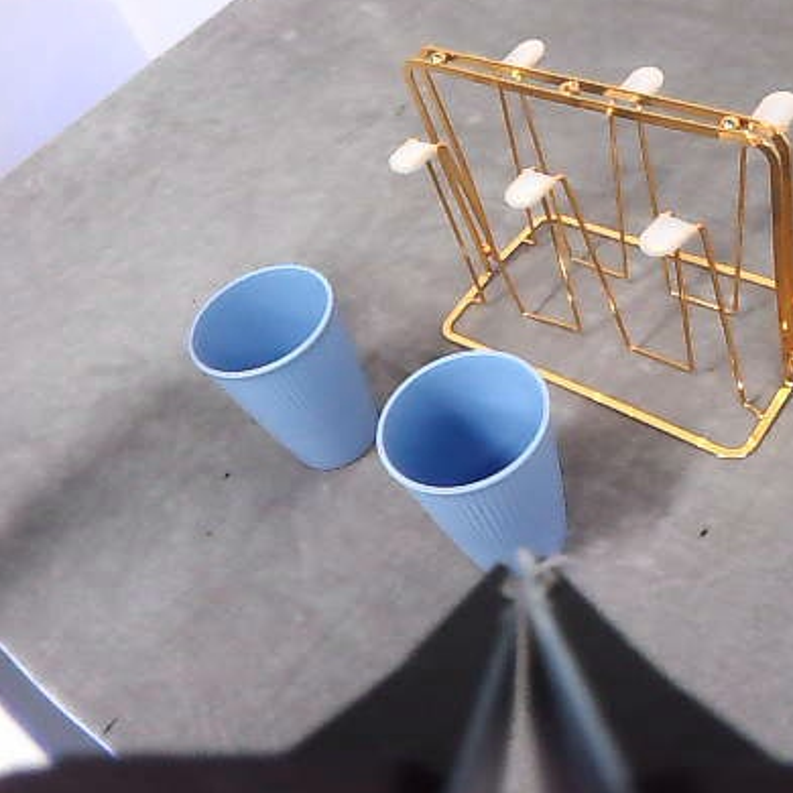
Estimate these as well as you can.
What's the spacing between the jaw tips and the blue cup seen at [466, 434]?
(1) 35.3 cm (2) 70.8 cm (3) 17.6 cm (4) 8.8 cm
1
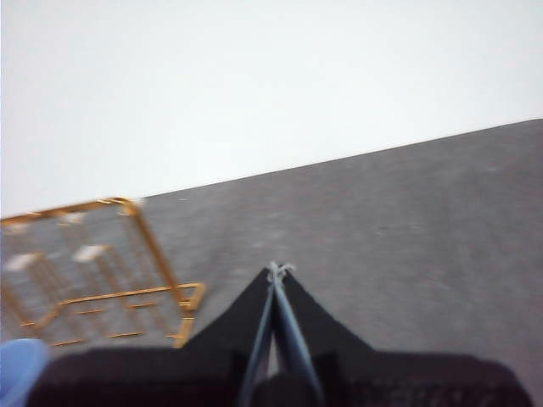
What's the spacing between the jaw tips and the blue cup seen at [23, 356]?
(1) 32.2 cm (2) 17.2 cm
1
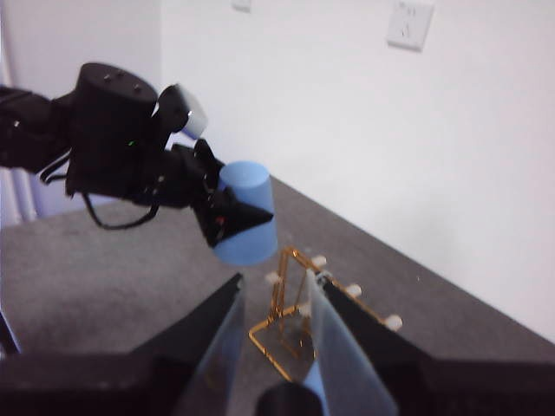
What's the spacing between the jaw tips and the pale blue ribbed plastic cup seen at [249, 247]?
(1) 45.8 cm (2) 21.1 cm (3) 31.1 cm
3
